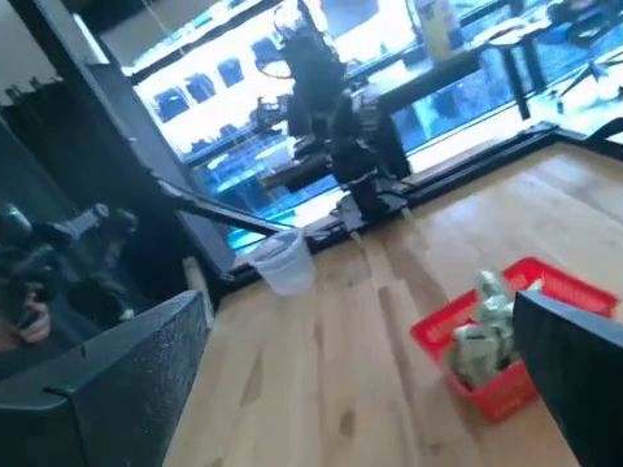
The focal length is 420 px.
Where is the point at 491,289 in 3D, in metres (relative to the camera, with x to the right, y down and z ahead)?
(0.178, 0.056, 0.410)

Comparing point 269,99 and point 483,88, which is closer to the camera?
point 269,99

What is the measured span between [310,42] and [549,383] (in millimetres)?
622

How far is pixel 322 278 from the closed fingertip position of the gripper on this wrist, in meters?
0.62

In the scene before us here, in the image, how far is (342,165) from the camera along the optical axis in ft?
2.50

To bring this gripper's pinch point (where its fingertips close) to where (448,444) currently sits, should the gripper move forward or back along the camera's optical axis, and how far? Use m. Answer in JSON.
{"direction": "forward", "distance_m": 0.247}

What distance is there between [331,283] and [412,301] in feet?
0.57

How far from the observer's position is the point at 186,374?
96 millimetres

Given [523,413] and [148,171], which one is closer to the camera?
[523,413]

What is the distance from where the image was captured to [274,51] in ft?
2.21

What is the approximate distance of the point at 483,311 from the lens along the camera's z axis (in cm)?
38.1

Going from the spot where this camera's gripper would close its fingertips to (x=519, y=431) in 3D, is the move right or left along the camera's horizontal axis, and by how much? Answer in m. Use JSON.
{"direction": "right", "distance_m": 0.156}

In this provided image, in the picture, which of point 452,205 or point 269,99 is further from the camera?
point 452,205

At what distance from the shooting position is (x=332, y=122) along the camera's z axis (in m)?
0.60

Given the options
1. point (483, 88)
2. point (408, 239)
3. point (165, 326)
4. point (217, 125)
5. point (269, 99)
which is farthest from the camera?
point (217, 125)

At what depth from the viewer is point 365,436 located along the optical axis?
40.4 centimetres

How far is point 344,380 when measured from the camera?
485 mm

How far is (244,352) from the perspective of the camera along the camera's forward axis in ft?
2.10

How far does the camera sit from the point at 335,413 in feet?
1.47

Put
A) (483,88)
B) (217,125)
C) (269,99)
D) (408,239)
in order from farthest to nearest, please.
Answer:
(217,125) → (483,88) → (408,239) → (269,99)

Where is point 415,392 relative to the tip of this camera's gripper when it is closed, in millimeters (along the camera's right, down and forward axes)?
(92, 141, 312)

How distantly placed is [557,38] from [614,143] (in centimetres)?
279.8

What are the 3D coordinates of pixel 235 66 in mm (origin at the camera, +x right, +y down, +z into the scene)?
(-550, -1213, 3068)

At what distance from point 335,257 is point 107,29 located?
2808mm

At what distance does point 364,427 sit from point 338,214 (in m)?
0.52

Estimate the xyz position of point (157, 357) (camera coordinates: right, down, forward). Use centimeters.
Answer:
(-3.0, 2.4, 8.2)

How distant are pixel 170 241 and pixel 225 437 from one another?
15.92 inches
